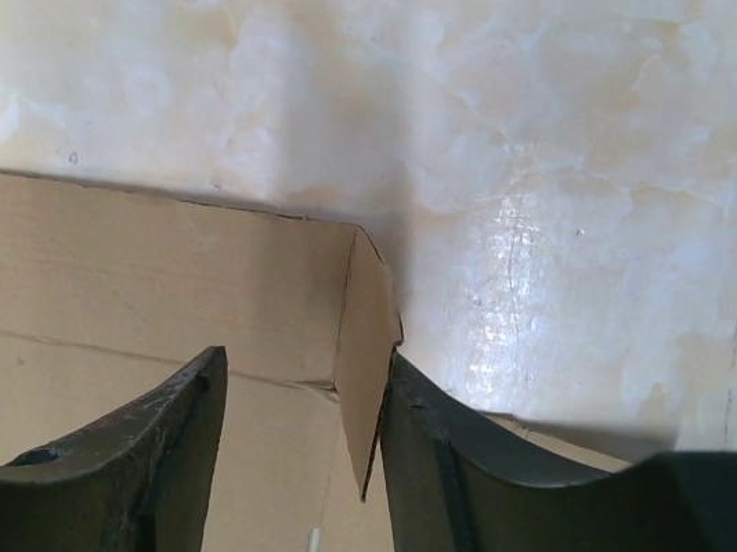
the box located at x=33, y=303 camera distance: 19.6 cm
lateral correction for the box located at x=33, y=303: Left
